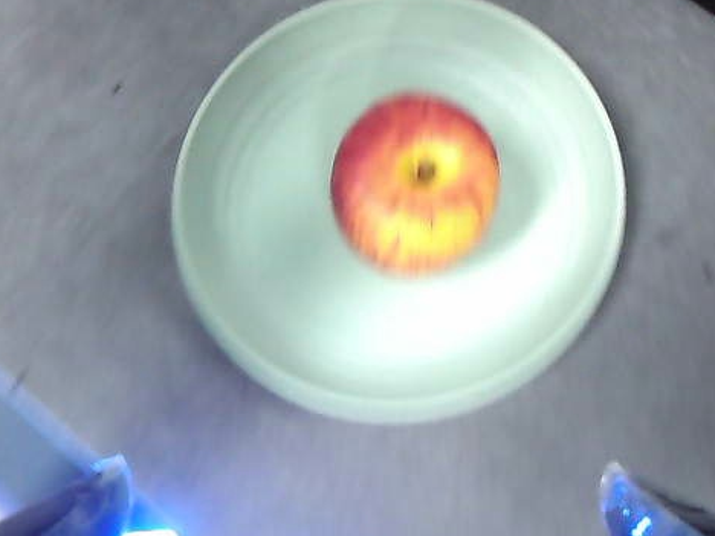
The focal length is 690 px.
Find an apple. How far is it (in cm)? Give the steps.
Location: (414, 168)
Edge pixels: (374, 263), (453, 105)
Span in the image = √((453 − 374)² + (263 − 105)²) = 177 px
True span ≈ 6.8 cm
Distance = focal length × true span / span in the image = 690 × 6.8 / 177 = 26.5 cm
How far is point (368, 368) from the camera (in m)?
0.318
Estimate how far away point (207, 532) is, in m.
0.323
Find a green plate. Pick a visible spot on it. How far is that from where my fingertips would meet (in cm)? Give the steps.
Where the fingertips would meet: at (370, 483), depth ≈ 13.4 cm
Green plate: at (353, 341), depth ≈ 32.4 cm
Forward = object depth − fingertip depth = 32.4 − 13.4 = 19.0 cm
Right of the fingertips ≈ -0.8 cm
Down from the fingertips ≈ -3.0 cm
Straight-line distance = √(forward² + right² + down²) = √(19.0² + (-0.8)² + (-3.0)²) = 19.3 cm
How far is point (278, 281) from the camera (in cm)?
33.3
